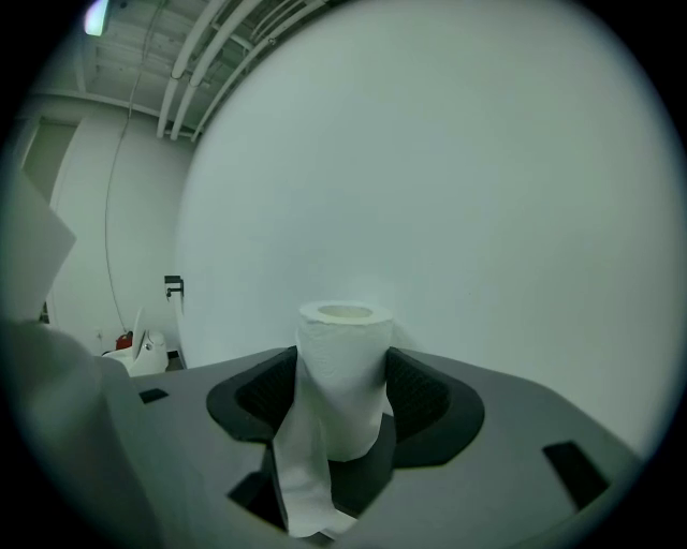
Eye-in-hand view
3D dist the spot at pixel (341,192) to the roll near (345,371):
141 millimetres
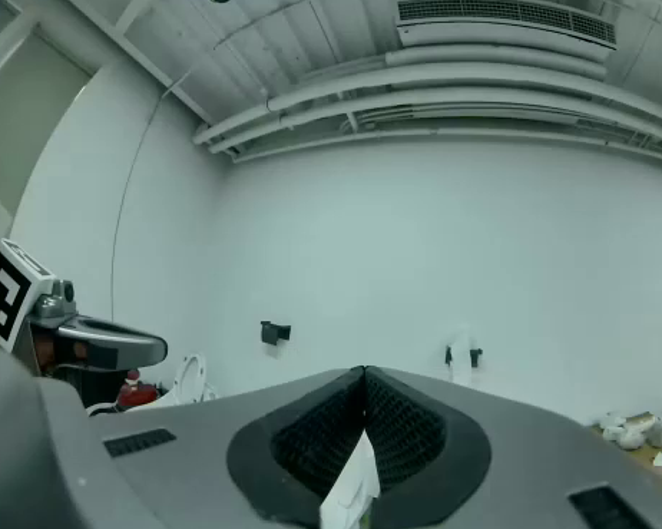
3D dist the spot at pixel (361,254) to the roll near (462,357):
804 millimetres
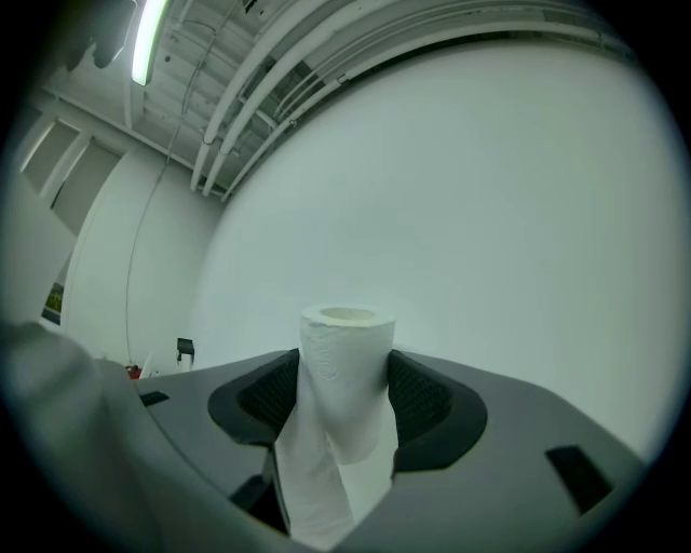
3D dist the spot at pixel (216,159) to the roll near (347,367):
1783 millimetres
